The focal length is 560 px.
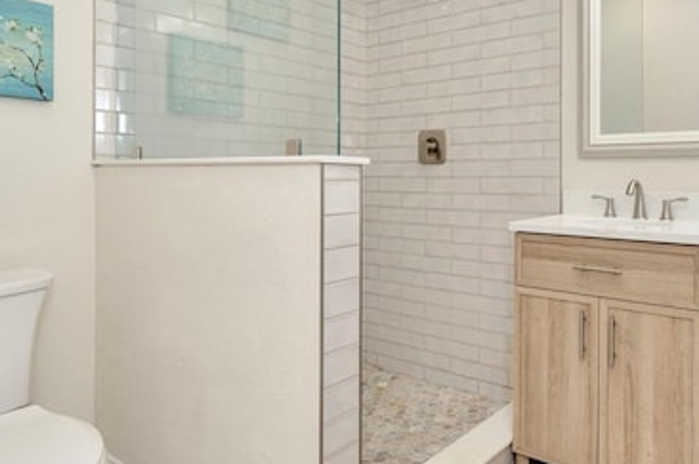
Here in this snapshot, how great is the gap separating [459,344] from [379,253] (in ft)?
2.13

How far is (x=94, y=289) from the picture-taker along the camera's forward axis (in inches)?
88.7

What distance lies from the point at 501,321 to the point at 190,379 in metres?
1.40

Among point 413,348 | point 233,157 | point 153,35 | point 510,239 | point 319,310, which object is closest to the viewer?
point 319,310

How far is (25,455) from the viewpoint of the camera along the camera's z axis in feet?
5.11

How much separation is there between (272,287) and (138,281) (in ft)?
2.34

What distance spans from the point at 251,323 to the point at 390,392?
1.46 m

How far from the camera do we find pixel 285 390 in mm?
1502

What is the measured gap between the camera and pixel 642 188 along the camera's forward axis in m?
2.05

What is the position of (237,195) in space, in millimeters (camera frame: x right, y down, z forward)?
(-295, -106, 1578)

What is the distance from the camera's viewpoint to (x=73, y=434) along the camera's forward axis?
1.65 metres

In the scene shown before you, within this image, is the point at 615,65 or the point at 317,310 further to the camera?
the point at 615,65

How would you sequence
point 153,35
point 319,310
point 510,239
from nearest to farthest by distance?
1. point 319,310
2. point 153,35
3. point 510,239

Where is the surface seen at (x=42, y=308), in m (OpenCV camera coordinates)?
(-1.00, 0.24, 2.07)

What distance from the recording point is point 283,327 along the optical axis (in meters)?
1.49

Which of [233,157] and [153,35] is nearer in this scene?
[233,157]

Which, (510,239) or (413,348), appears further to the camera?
(413,348)

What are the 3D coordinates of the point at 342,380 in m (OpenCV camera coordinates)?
(-0.01, 0.36, 1.46)

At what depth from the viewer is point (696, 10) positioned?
6.22 feet

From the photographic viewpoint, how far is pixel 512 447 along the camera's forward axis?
6.87 ft

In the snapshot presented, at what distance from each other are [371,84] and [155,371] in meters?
1.81

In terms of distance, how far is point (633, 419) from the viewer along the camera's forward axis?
5.73 feet

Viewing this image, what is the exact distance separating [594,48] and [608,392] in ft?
4.39
